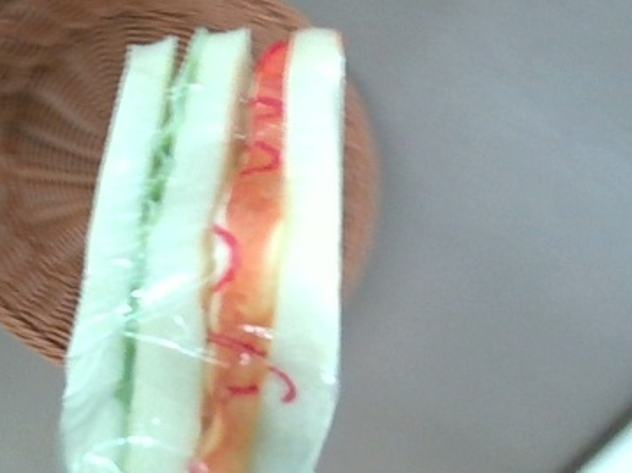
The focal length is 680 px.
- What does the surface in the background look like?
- A plain grey surface
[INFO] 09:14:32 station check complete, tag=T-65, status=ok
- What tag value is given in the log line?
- T-65
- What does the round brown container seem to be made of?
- Woven wicker or rattan-like strands
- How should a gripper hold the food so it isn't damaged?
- Gently, without squeezing it
- Measure how far the basket at pixel (13, 141) and pixel (13, 50) are from each other. I need it in cm.
- 6.5 centimetres
- Depth to the sandwich at pixel (215, 319), please. I need it in cm.
- 11.4 centimetres
